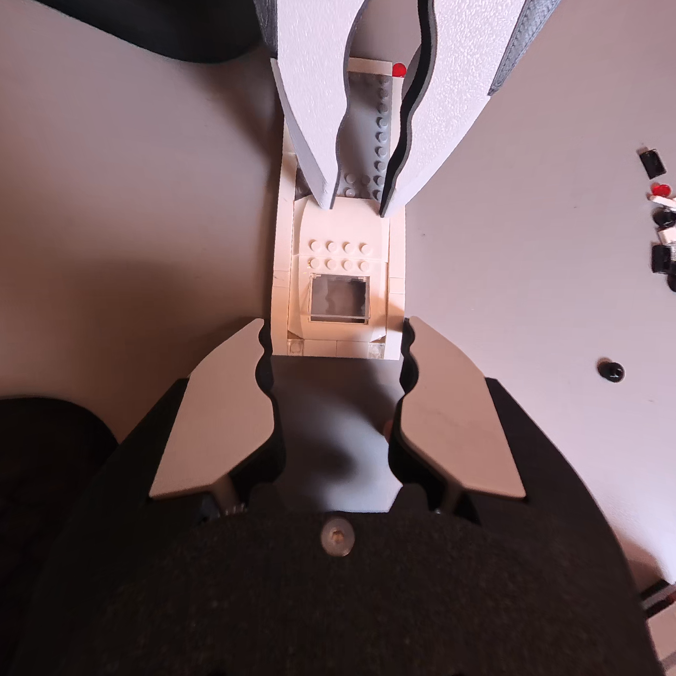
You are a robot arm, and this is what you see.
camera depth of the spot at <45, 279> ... 14.0 centimeters
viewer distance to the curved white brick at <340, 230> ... 13.9 centimeters
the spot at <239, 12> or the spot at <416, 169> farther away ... the spot at <239, 12>
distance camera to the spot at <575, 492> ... 6.0 centimeters
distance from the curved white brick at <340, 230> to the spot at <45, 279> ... 14.7 centimeters
